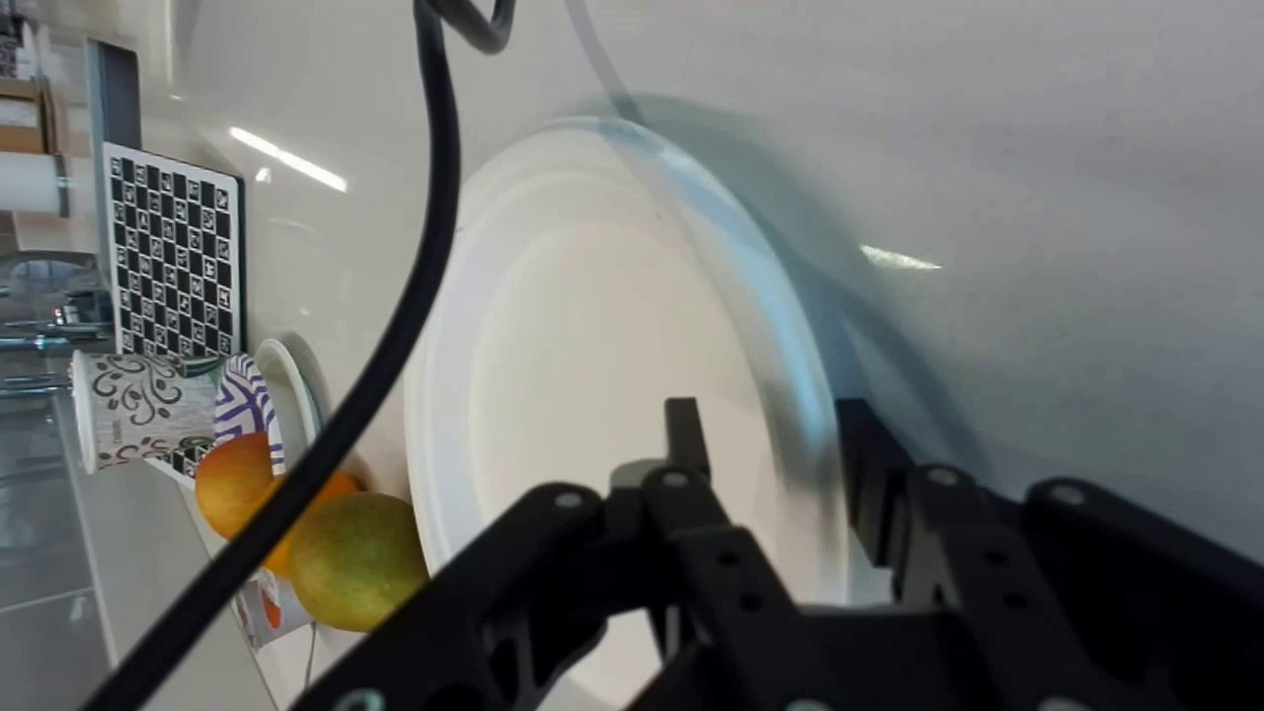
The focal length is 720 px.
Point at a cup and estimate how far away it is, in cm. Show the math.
Location: (148, 406)
Opposite edges: (149, 458), (152, 355)
Size in pixels = √((152 − 149)² + (458 − 355)²) = 103 px
True size ≈ 7.5 cm
Distance = focal length × true size ÷ size in pixels = 720 × 7.5 ÷ 103 = 52.4 cm
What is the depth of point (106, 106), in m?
1.115
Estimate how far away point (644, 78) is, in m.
0.217
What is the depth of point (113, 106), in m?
1.121
